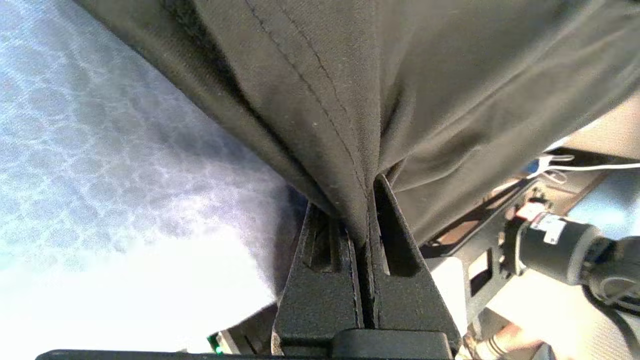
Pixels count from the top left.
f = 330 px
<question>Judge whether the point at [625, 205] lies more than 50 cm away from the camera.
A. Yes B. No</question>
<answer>A.</answer>
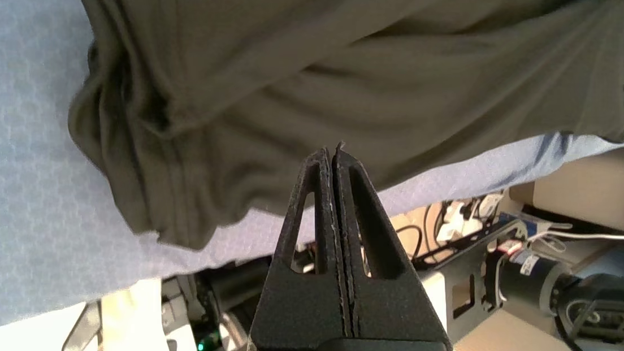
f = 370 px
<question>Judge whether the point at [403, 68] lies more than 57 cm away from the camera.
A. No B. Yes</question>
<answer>A.</answer>
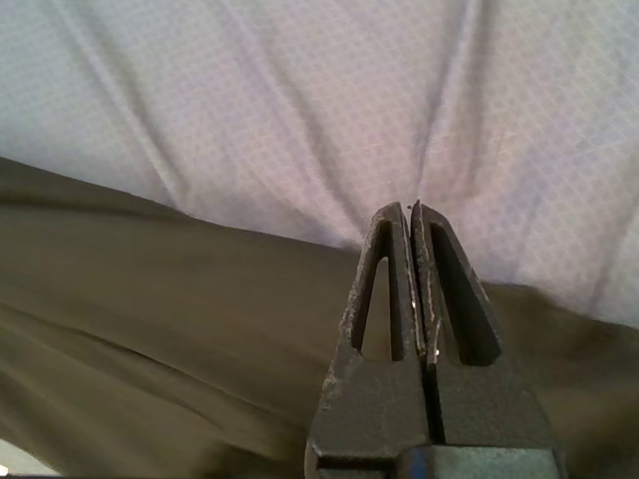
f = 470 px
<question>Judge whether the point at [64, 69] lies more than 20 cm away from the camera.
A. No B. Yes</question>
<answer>B.</answer>
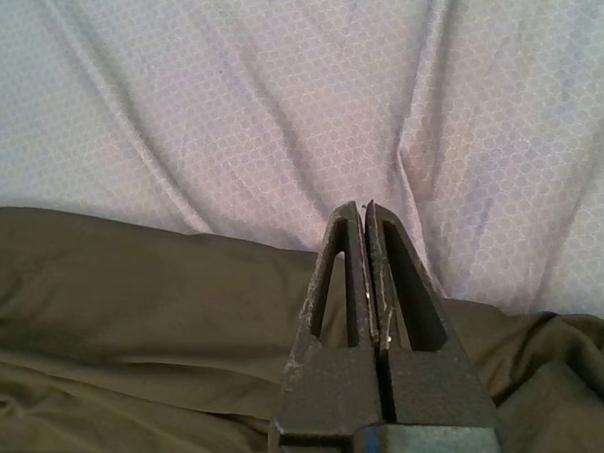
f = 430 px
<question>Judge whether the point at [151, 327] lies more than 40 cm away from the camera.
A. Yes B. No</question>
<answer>B.</answer>
